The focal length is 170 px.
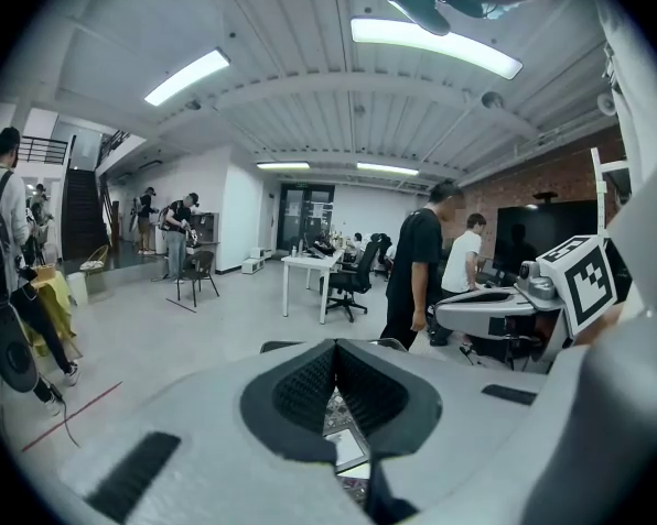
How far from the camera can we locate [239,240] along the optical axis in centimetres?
377.4

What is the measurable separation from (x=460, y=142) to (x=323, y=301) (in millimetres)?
3316

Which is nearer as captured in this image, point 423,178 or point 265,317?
point 265,317

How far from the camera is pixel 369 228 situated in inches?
191.18

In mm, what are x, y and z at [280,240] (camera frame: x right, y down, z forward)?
(-1575, -720, 5323)

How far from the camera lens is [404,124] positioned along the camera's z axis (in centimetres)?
194.2

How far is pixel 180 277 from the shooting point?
2.016 meters

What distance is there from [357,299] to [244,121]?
12.205ft

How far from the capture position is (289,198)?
504.0 cm

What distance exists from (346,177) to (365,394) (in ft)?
17.191

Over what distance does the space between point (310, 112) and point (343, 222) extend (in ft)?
10.503

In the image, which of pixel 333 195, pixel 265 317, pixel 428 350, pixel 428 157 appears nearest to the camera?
pixel 428 350

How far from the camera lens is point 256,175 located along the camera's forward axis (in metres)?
3.927

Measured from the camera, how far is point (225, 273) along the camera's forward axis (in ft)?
11.246

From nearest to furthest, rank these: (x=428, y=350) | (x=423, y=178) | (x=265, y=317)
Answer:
(x=428, y=350) → (x=265, y=317) → (x=423, y=178)

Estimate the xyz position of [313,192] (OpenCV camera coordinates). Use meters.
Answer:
(-0.463, -2.163, 4.841)

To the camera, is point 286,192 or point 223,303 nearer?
point 223,303

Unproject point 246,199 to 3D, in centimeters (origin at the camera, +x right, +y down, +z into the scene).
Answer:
(-204.8, -155.2, 375.3)

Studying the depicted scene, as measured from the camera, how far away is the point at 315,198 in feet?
15.923

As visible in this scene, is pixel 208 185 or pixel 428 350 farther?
pixel 208 185

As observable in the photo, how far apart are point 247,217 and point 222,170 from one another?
131.7 cm

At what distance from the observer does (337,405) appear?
0.410 meters

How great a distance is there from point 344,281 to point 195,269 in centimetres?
221.1
